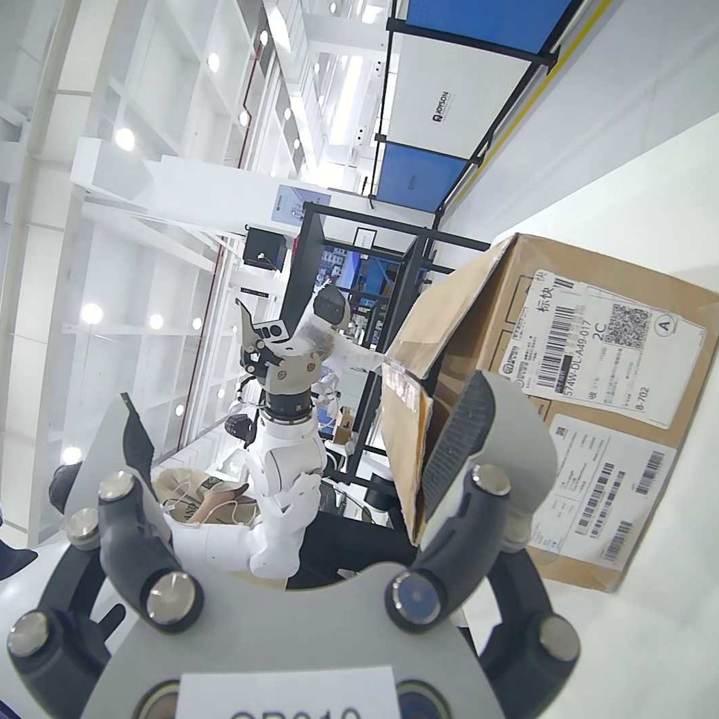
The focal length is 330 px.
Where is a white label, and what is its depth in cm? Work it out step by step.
Location: (587, 345)
Edge pixels: (584, 405), (621, 296)
Apparent span = sqrt((621 - 584)**2 + (405 - 296)**2) = 115 px
Physical span ~ 7.8 cm
Distance = focal length * physical span / apparent span = 330 * 7.8 / 115 = 22.4 cm
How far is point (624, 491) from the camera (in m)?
0.22
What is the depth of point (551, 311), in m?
0.21
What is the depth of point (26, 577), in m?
0.40
